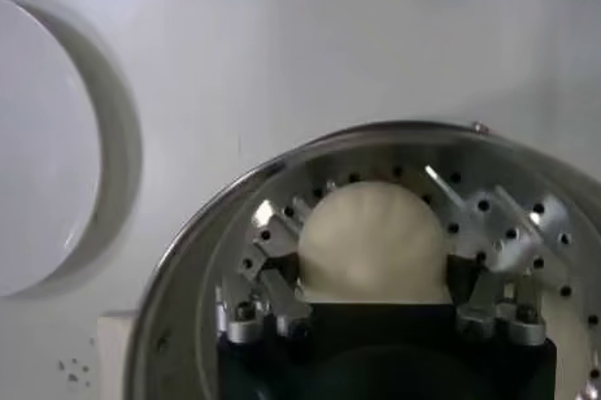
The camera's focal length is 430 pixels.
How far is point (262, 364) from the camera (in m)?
0.129
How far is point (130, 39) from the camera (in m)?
0.423
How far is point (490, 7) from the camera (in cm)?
38.7
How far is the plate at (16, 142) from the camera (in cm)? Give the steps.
Actual size ≈ 29.7 cm
Opposite edges: (16, 4), (16, 291)
Size in pixels = 291 − 4 = 287 px
Depth = focal length × actual size ÷ size in pixels = 430 × 29.7 ÷ 287 = 44.5 cm
